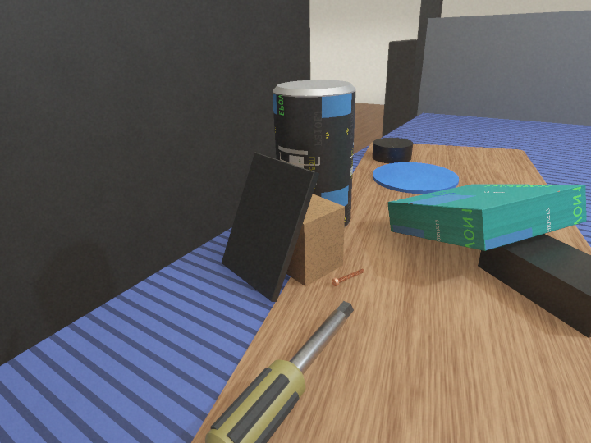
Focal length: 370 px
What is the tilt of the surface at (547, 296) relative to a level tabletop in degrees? 90
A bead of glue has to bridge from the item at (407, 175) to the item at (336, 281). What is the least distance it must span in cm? 16
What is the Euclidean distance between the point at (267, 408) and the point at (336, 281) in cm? 11
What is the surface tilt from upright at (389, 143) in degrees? 90
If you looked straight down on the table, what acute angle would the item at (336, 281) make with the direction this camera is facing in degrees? 60
